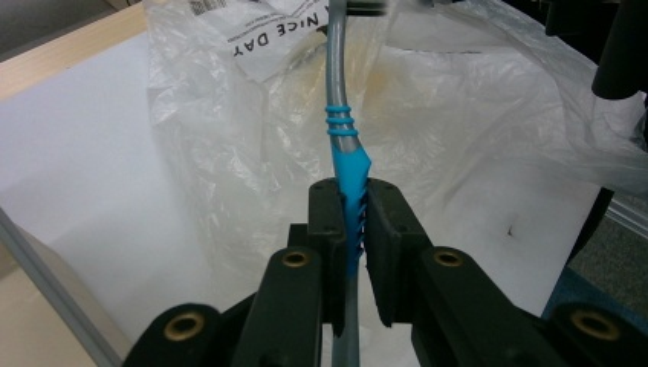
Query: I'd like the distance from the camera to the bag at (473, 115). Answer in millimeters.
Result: I'd estimate 350 millimeters.
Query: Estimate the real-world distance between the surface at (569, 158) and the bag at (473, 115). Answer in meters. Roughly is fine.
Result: Close to 0.10 meters.
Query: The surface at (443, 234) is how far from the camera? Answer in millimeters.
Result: The surface at (443, 234) sits about 276 millimeters away.
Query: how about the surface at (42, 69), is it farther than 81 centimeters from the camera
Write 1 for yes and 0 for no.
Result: 0
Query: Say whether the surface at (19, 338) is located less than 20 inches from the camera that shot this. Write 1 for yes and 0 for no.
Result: 1
